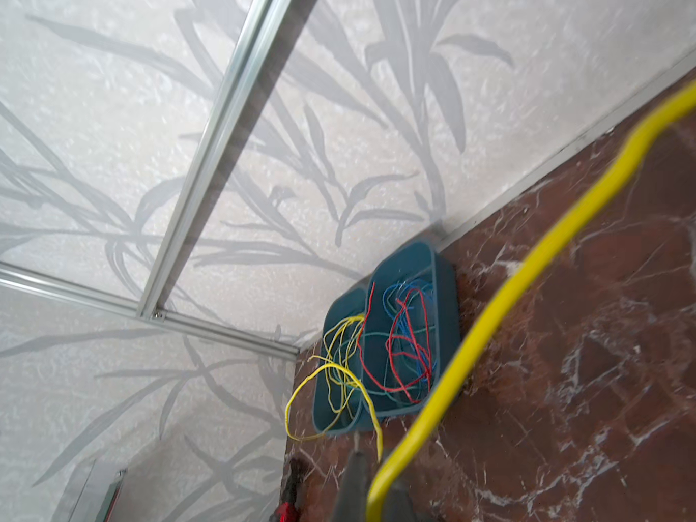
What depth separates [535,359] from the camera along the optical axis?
1.254 feet

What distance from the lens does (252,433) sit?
873 mm

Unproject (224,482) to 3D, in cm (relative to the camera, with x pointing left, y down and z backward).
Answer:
(27.9, 47.5, -79.7)

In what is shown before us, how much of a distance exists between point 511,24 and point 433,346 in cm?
39.4

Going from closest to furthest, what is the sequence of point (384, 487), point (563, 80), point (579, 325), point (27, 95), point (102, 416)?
point (384, 487)
point (579, 325)
point (563, 80)
point (27, 95)
point (102, 416)

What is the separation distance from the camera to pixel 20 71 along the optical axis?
442mm

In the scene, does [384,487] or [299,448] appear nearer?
[384,487]

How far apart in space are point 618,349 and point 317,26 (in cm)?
44.1

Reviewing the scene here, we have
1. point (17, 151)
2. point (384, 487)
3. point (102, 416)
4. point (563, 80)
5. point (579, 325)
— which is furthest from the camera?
point (102, 416)

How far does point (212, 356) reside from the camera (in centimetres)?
90.8

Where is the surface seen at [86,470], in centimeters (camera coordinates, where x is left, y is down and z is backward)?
(50.1, 37.8, -68.7)

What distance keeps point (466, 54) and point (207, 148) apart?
1.108 feet

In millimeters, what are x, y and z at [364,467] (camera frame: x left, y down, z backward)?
(-4, 46, -82)

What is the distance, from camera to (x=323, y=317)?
87.7 centimetres

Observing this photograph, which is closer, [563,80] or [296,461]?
[563,80]

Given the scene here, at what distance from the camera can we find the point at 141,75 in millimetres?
438

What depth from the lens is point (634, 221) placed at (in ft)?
1.12

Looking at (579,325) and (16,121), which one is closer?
(579,325)

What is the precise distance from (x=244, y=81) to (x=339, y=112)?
0.12 meters

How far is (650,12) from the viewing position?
0.35 meters

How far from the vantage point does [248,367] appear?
0.94 m

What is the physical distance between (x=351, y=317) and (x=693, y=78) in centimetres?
57.1

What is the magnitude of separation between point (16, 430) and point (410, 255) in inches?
30.68
